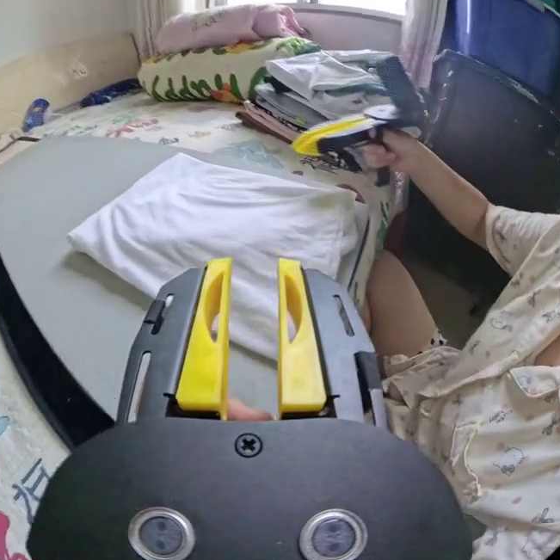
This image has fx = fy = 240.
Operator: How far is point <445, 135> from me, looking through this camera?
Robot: Approximately 105.1 centimetres.
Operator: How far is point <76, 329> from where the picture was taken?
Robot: 32.4 centimetres, roughly.
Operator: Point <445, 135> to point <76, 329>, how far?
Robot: 175.6 centimetres or so.
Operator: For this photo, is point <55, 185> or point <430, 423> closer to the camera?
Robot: Point <430, 423>, it seems.
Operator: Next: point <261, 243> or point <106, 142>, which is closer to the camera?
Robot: Point <261, 243> is closer to the camera.
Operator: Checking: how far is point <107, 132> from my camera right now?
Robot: Its depth is about 101.4 centimetres.
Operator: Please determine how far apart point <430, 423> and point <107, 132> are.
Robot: It's about 193.0 centimetres.
